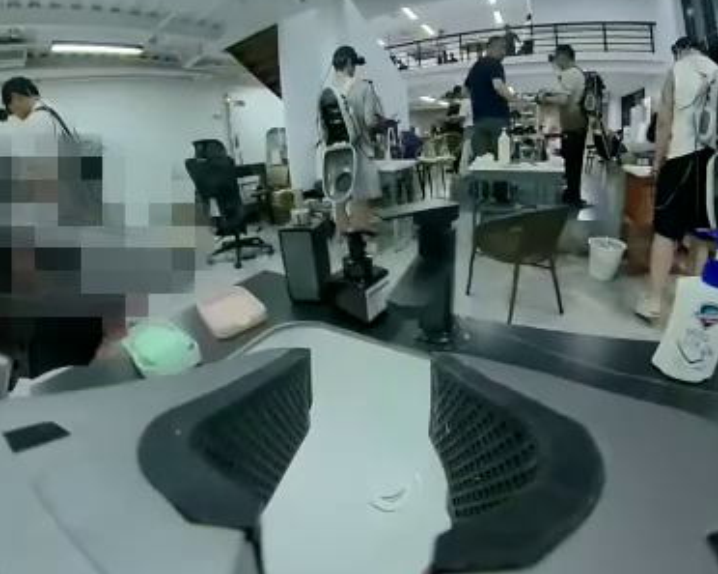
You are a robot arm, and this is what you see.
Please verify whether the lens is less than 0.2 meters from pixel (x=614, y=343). no
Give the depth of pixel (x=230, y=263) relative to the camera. Somewhere near 2.647 meters.
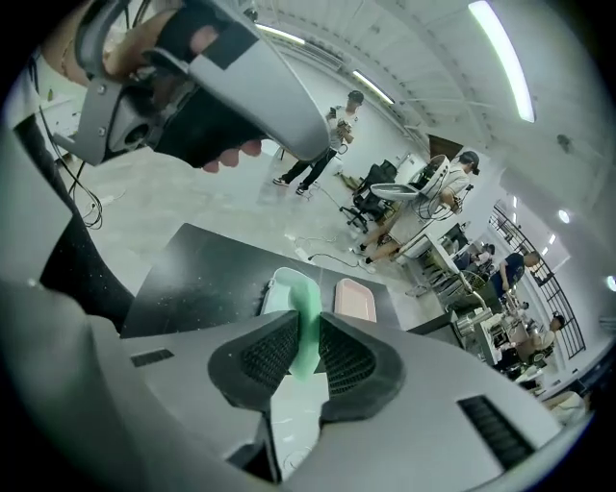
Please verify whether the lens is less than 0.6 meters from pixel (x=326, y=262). no
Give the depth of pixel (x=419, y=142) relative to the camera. Somewhere near 3.575 meters.
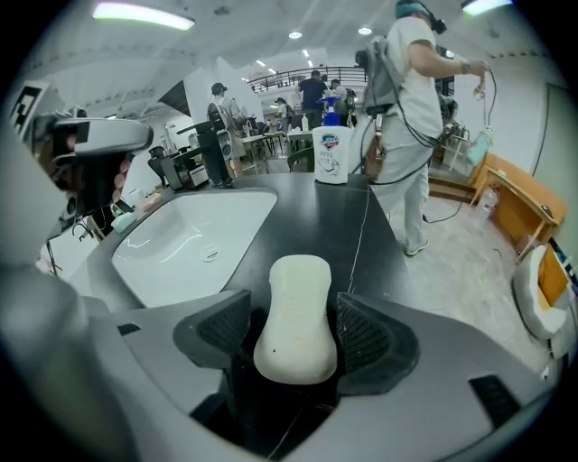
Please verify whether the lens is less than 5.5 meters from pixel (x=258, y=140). yes
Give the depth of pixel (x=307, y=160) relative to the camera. Somewhere near 1.319 meters.
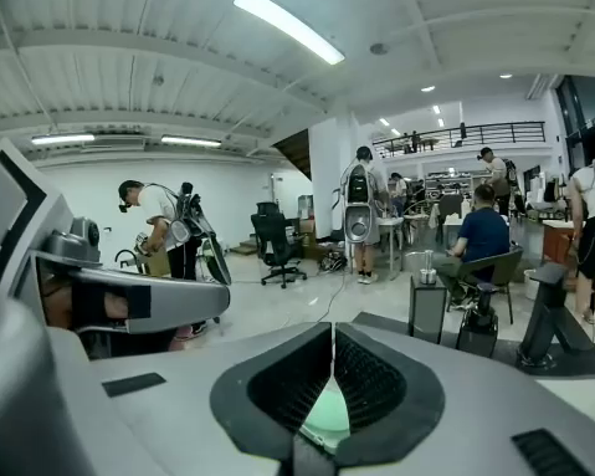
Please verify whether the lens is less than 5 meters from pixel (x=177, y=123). yes
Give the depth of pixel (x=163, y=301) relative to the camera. Somewhere near 0.104 meters.
